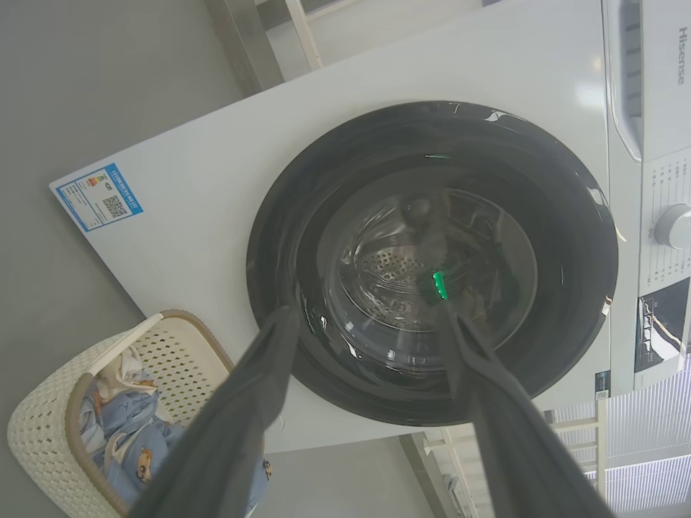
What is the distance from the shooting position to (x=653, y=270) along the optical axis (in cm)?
44.7

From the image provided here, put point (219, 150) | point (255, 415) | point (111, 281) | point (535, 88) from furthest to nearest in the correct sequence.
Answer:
1. point (111, 281)
2. point (219, 150)
3. point (535, 88)
4. point (255, 415)

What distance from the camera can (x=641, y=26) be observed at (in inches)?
13.16

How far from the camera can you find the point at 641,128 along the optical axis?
1.230ft

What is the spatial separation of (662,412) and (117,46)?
9.218 ft

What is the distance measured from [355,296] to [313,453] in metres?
0.664

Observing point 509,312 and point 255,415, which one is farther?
point 509,312

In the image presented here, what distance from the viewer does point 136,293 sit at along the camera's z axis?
0.572 metres

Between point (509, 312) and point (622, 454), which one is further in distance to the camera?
point (622, 454)

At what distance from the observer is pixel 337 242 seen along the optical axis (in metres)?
0.491

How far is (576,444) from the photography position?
70.57 inches

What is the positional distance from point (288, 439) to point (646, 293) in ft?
2.205

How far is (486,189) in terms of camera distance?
0.432m

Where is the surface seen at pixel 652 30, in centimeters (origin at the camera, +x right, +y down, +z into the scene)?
(31.5, -23.7, 33.4)

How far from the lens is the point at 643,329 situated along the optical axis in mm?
492

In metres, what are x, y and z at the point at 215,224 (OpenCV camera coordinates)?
(-0.174, -0.045, 0.497)

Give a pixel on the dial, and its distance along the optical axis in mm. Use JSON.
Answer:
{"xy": [676, 226], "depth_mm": 400}

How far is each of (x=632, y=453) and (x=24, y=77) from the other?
3043 millimetres
